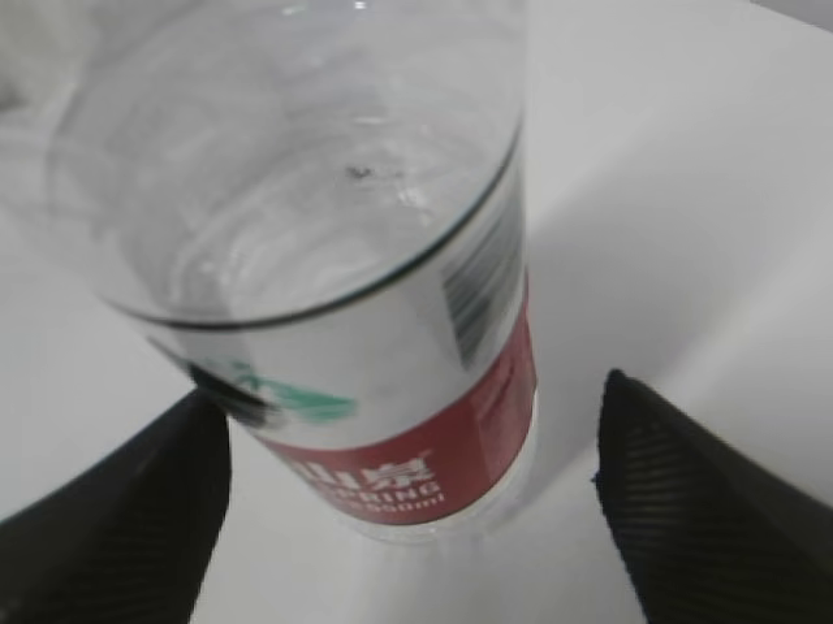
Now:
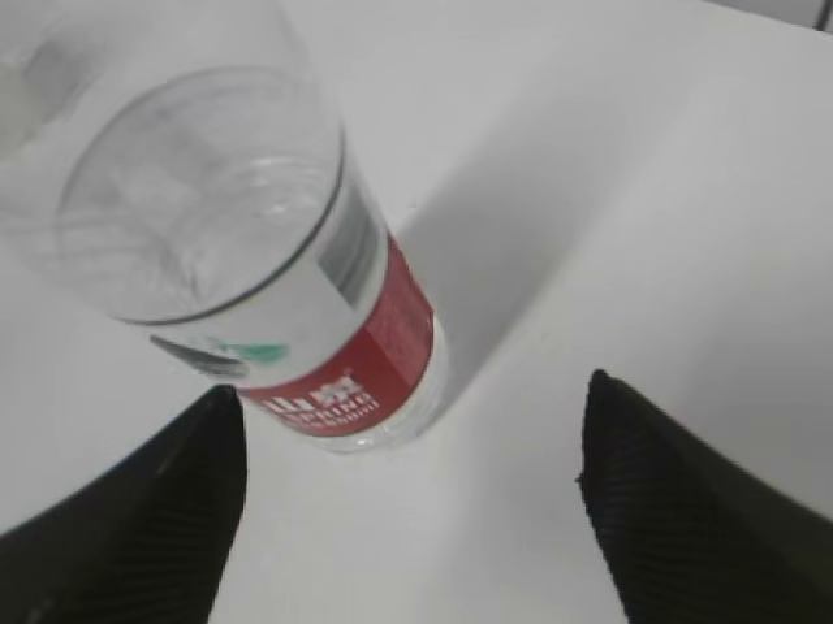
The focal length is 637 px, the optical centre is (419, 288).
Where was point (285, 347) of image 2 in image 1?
[352, 404]
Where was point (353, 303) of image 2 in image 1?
[467, 358]
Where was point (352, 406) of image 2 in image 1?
[410, 495]
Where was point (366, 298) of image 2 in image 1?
[484, 353]
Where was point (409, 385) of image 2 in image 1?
[490, 480]
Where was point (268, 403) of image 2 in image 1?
[299, 466]
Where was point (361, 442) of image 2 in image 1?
[402, 534]
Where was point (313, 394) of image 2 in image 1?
[365, 472]
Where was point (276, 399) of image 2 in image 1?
[312, 465]
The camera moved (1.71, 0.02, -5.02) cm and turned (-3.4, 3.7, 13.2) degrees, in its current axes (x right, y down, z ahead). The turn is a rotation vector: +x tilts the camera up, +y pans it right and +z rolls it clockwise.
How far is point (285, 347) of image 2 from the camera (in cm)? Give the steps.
Match in image 1: (352, 404)
Lens distortion: small
Without the rotation = (352, 404) rotated by (3.4, -3.7, -13.2) degrees = (335, 383)
Parallax in x = 335 - 285 = 50 px
Pixels from centre = 335 - 419 = -84 px
Depth = (focal length * move right - pixels from centre * move ahead) / parallax = (637 * 1.71 - (-84) * (-5.02)) / 50 = (1089.27 - 421.68) / 50 = 667.59 / 50 = 13.4 cm
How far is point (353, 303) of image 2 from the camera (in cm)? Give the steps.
Match in image 1: (467, 358)
Lens distortion: small
Without the rotation = (467, 358) rotated by (3.4, -3.7, -13.2) degrees = (436, 312)
Parallax in x = 436 - 353 = 83 px
Pixels from centre = 436 - 419 = 17 px
Depth = (focal length * move right - pixels from centre * move ahead) / parallax = (637 * 1.71 - 17 * (-5.02)) / 83 = (1089.27 - (-85.34)) / 83 = 1174.61 / 83 = 14.2 cm
